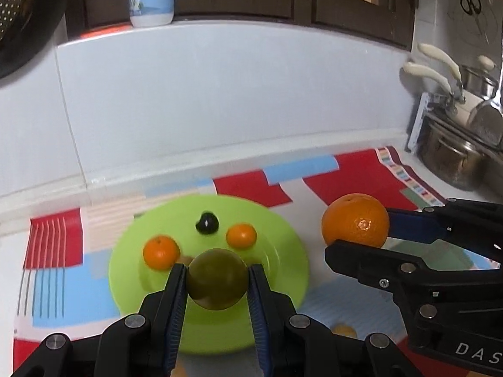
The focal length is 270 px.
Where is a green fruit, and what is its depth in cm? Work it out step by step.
Position in the image: (218, 276)
Opposite edges: (186, 279), (248, 279)
Size in pixels = 248 - 186 = 62 px
Real size: about 2.6 cm
Distance = focal length * real size / size in pixels = 270 * 2.6 / 62 = 11.3 cm
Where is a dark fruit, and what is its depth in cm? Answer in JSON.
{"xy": [209, 225], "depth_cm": 32.1}
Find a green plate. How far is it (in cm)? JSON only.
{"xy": [209, 331], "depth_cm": 22.4}
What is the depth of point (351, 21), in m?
0.394
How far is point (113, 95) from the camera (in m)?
0.302
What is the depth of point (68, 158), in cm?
32.9
